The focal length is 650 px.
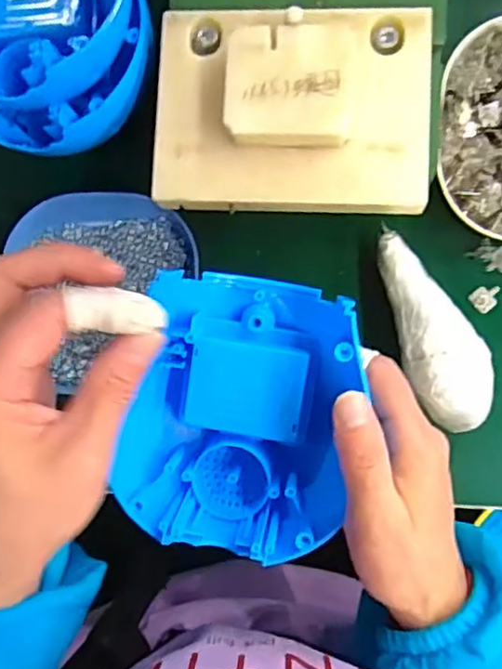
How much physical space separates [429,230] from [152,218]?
0.179 meters

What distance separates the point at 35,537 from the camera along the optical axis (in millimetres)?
265

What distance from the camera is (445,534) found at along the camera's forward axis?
321mm

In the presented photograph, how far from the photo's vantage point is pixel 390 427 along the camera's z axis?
317mm

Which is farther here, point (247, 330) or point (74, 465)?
point (247, 330)

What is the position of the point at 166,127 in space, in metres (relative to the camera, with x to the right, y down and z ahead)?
(-0.047, -0.115, 0.360)

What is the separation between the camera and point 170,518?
1.078 feet

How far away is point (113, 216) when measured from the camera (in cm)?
43.9

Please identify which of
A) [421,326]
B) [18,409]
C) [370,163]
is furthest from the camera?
[421,326]

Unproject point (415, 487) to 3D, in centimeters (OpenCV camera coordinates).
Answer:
(7.6, 7.1, 30.6)

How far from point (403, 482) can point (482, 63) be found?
0.259m

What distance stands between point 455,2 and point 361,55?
0.367ft

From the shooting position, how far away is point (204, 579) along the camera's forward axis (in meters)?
0.497

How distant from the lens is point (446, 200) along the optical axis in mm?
395

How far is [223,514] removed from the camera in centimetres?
35.5

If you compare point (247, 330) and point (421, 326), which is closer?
point (247, 330)

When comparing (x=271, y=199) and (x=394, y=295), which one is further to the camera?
(x=394, y=295)

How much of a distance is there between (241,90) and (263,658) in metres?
0.283

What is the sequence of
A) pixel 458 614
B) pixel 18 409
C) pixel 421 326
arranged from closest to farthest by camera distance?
1. pixel 18 409
2. pixel 458 614
3. pixel 421 326

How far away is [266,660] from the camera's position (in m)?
0.317

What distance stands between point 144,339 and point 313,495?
14.0cm

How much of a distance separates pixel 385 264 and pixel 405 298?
2.6 centimetres

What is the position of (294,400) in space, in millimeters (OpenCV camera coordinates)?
(23, 35, 343)
